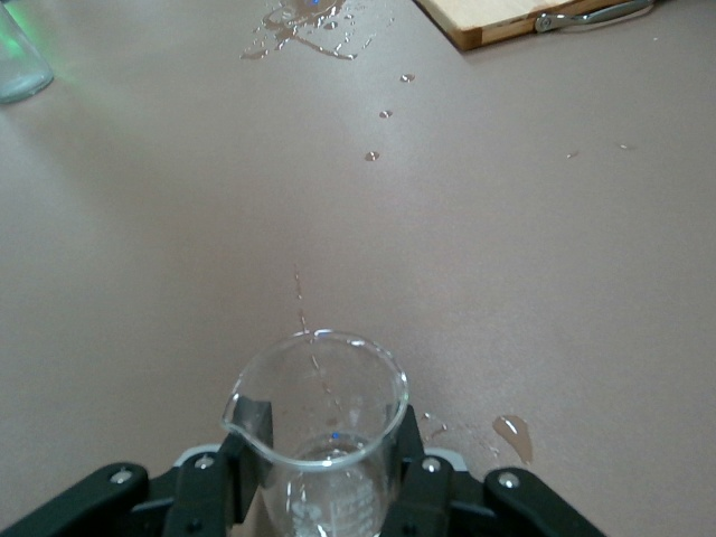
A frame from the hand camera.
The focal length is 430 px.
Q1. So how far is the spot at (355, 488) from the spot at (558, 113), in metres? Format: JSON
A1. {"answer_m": 0.258}

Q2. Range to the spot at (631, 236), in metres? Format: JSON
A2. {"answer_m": 0.208}

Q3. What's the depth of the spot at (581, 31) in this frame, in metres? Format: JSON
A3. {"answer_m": 0.341}

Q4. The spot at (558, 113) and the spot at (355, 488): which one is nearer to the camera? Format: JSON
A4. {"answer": "spot at (355, 488)"}

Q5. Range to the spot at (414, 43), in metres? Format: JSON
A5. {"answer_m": 0.383}

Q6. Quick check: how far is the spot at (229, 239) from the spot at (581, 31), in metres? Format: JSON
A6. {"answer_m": 0.316}

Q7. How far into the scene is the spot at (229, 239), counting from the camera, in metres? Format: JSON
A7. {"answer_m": 0.261}

